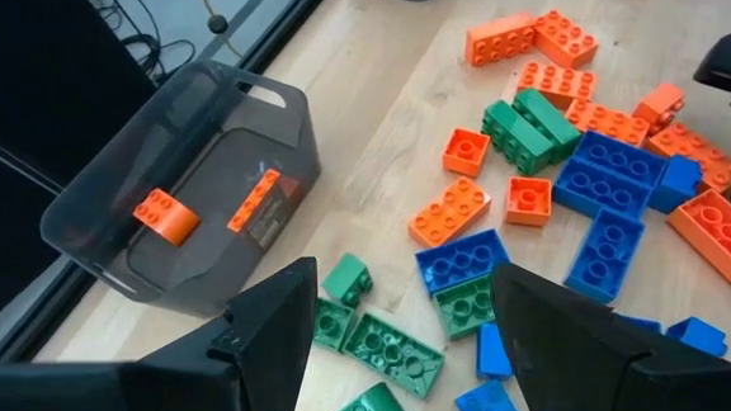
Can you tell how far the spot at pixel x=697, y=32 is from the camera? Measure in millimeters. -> That's 410 mm.
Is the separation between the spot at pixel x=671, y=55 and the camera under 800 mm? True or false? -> True
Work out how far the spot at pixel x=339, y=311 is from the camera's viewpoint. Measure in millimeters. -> The depth is 309 mm.
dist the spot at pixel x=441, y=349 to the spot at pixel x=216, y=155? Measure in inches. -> Straight line: 11.3 in.
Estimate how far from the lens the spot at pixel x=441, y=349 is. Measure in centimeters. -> The camera is 30.0 cm from the spot at pixel x=441, y=349.
